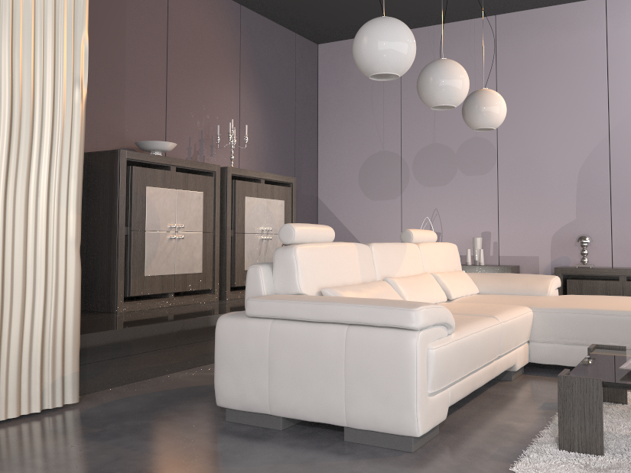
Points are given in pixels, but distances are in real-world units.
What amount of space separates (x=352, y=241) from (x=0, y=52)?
193 inches

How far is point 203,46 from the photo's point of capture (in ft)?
19.0

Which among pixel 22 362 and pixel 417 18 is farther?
pixel 417 18

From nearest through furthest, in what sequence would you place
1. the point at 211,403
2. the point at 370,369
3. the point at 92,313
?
the point at 370,369, the point at 211,403, the point at 92,313

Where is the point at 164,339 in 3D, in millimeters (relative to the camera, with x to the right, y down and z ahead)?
(-871, 592, 3923)

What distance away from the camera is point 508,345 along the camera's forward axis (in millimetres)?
3554

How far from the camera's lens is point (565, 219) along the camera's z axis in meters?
6.25

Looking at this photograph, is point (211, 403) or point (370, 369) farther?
point (211, 403)

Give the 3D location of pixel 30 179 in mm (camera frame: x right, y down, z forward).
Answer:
(-1254, -253, 2963)

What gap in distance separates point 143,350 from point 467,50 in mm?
4574

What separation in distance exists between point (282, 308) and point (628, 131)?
451 cm

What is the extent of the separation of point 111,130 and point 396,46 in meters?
2.59

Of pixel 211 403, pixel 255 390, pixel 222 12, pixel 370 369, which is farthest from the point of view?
pixel 222 12

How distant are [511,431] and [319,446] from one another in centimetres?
81

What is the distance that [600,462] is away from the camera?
2379 mm

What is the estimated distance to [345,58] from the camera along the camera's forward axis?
7384mm

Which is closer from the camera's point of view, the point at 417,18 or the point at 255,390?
the point at 255,390

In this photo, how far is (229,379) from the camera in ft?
9.46

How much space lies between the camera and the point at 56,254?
3075mm

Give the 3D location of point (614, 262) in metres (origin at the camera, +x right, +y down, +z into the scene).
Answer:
(2.65, 0.23, 6.05)

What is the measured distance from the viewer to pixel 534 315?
403 cm

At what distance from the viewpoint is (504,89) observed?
21.4 feet

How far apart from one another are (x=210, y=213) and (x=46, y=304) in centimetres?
228
